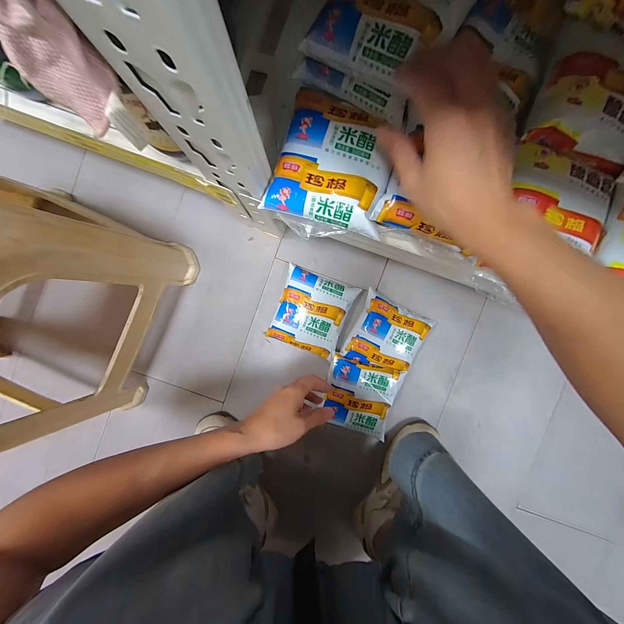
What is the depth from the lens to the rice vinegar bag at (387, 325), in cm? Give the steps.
Edges: (355, 320), (417, 352)
Actual size parallel to the image plane ~ 13.0 cm
Apparent size = sqrt((417 - 355)**2 + (352 - 320)**2) = 70 px
Focal length ~ 260 px
Distance = focal length * actual size / apparent size = 260 * 13.0 / 70 = 48.3 cm
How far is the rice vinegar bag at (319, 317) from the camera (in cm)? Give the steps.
Edges: (327, 277), (301, 349)
Actual size parallel to the image plane ~ 14.2 cm
Apparent size = sqrt((327 - 301)**2 + (349 - 277)**2) = 77 px
Distance = focal length * actual size / apparent size = 260 * 14.2 / 77 = 47.9 cm
